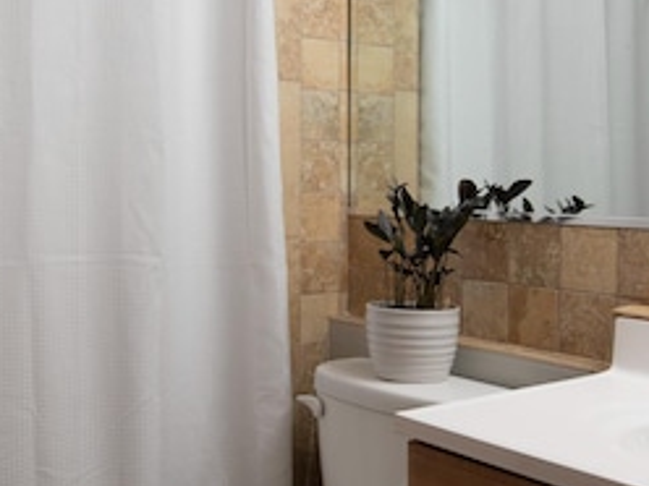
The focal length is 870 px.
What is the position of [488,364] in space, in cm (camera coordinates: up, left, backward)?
(-23, -30, -167)

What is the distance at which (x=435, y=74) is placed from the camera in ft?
6.26

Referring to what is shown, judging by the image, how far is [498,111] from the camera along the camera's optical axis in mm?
1805

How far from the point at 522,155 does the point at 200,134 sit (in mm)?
649

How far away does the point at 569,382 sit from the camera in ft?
4.46

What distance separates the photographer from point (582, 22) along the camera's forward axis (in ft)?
5.46

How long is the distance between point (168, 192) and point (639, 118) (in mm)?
883

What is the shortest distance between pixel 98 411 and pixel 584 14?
1184 mm

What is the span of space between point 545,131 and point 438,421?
79 cm

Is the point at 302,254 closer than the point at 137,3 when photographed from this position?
No

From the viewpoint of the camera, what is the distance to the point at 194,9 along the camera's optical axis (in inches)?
69.6

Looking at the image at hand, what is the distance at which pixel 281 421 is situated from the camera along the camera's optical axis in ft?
6.16

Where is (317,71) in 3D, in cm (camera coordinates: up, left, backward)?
(39, 2, -196)

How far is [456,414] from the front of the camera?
1.16 meters

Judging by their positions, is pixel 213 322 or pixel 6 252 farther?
pixel 213 322

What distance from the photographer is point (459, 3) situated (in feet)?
6.10

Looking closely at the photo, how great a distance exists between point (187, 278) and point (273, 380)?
0.95 feet

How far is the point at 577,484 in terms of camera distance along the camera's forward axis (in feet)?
3.13

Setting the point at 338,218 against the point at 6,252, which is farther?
the point at 338,218

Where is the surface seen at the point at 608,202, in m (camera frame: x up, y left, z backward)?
(0.07, -0.50, -1.59)

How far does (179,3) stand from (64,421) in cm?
85
